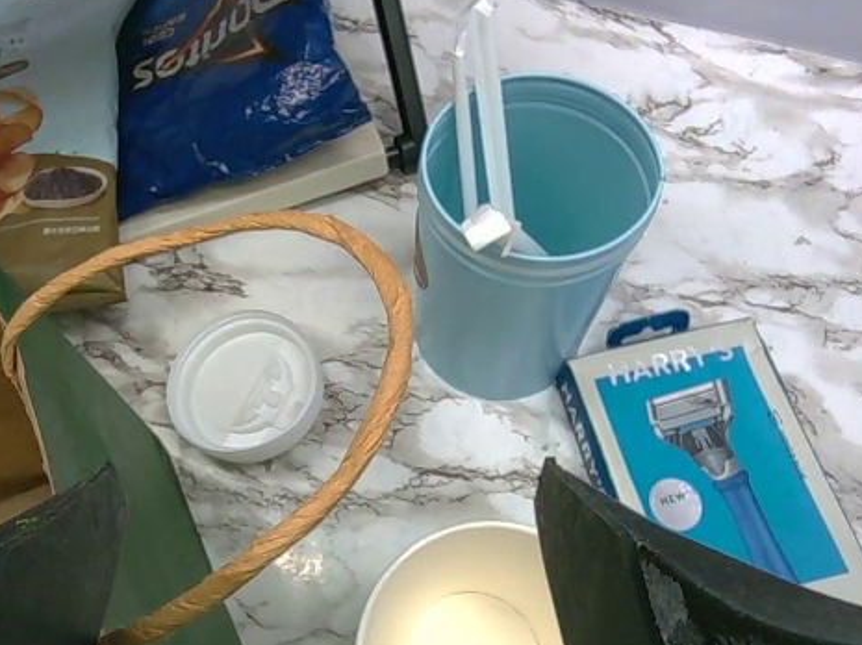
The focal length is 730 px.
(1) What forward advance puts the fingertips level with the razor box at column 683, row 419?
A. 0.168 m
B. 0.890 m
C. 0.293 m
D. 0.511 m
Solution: A
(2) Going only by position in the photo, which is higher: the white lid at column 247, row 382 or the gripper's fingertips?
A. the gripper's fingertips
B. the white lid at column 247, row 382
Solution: B
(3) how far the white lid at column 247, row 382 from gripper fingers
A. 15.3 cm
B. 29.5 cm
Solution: B
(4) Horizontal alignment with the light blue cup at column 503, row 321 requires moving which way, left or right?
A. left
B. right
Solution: B
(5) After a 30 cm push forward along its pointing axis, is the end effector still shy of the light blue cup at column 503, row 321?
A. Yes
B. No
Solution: B
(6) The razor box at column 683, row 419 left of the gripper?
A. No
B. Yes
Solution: A
